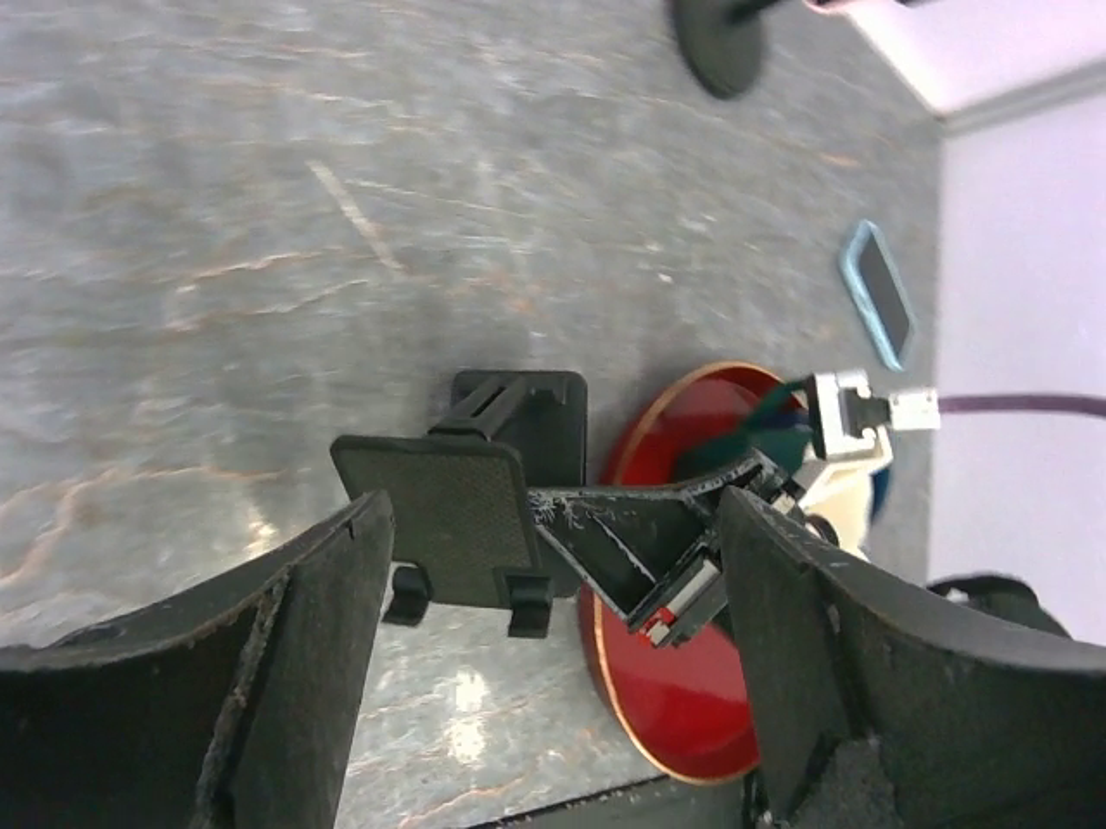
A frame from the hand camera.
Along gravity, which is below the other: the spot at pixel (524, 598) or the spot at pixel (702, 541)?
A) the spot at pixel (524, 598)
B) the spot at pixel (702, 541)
A
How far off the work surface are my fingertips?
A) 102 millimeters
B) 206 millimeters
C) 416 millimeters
B
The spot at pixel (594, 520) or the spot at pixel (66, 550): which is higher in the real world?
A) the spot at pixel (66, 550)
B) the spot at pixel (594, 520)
B
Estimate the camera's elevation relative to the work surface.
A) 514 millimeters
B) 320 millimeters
B
